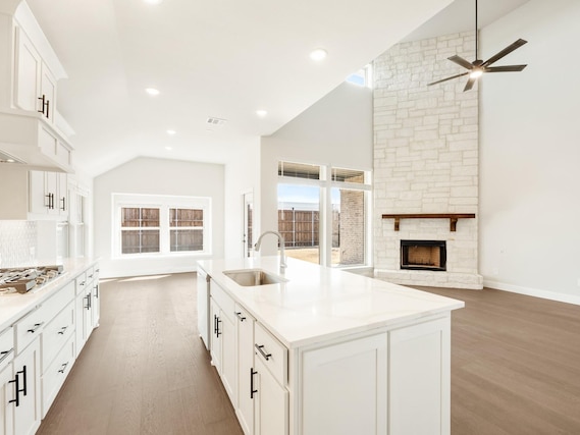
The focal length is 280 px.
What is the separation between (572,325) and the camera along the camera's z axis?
347 cm

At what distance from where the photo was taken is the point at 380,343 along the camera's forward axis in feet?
4.24

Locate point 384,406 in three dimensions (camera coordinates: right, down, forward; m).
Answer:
(0.44, 0.88, 1.30)

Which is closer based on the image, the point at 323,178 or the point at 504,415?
the point at 504,415

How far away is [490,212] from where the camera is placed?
5.35m

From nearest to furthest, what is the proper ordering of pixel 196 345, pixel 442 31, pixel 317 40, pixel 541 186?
pixel 317 40
pixel 196 345
pixel 541 186
pixel 442 31

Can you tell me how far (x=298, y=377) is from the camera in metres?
1.10

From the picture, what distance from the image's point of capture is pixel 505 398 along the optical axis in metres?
2.06

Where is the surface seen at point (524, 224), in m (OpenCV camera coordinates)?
(4.08, 0.13, 4.90)

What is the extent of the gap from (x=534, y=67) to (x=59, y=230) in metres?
8.26

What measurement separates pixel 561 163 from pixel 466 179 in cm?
134

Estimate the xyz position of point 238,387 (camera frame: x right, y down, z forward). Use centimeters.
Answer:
(-33, 108, 176)

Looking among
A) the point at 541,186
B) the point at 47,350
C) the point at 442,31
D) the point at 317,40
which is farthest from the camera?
the point at 442,31

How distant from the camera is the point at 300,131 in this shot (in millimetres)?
5413

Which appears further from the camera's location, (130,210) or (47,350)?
(130,210)

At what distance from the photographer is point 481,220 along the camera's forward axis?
5.50 metres

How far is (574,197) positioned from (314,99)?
4327 mm

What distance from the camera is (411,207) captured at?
19.2 feet

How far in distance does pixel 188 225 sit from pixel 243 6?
5.82 m

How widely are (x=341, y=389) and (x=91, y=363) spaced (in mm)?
2566

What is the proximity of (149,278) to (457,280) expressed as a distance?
6377mm

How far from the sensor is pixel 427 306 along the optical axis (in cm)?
148
